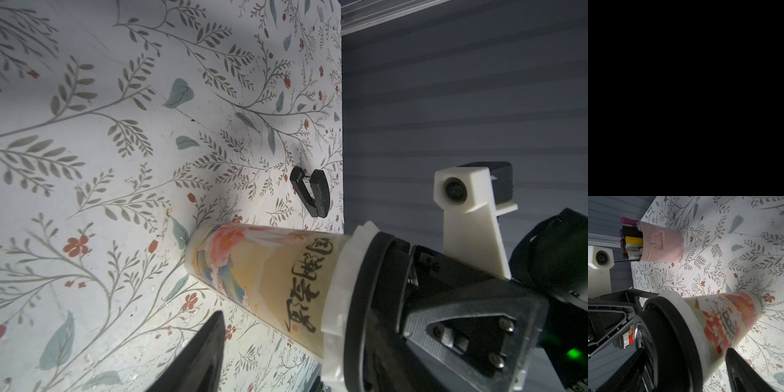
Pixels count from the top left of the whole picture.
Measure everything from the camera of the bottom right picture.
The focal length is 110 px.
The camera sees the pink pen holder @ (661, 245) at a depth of 0.278 metres.
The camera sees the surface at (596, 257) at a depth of 0.152 metres.
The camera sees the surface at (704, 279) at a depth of 0.277 metres.
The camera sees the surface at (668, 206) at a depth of 0.351 metres.
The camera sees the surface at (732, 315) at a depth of 0.115 metres.
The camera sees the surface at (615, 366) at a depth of 0.755 metres.
